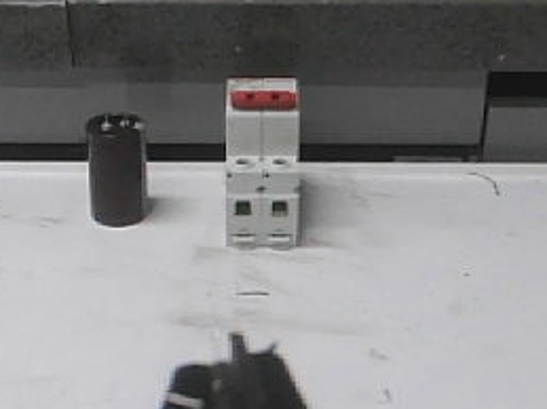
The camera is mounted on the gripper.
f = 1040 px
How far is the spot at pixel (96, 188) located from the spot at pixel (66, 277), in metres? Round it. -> 0.05m
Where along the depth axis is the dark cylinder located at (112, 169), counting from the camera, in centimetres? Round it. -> 51cm
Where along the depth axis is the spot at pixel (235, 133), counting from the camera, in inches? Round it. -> 19in
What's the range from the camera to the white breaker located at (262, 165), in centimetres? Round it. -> 49cm
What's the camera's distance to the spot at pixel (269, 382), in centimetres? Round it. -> 11cm
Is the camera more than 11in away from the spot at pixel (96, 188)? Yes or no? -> Yes
